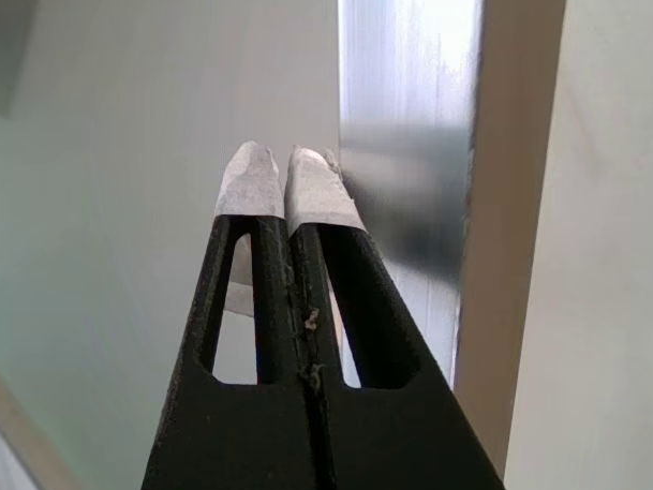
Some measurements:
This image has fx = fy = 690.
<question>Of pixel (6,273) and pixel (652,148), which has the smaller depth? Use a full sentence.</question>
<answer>Of pixel (6,273) and pixel (652,148), the shallower in depth is pixel (652,148).</answer>
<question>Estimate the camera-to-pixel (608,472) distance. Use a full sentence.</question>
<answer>The distance from the camera to pixel (608,472) is 16.6 in.</answer>
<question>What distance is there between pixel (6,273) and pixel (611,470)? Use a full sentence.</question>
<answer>Pixel (611,470) lies at a distance from pixel (6,273) of about 15.8 in.</answer>
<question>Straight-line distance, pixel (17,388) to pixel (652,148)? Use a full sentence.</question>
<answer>Taking depth into account, pixel (17,388) and pixel (652,148) are 18.8 in apart.</answer>
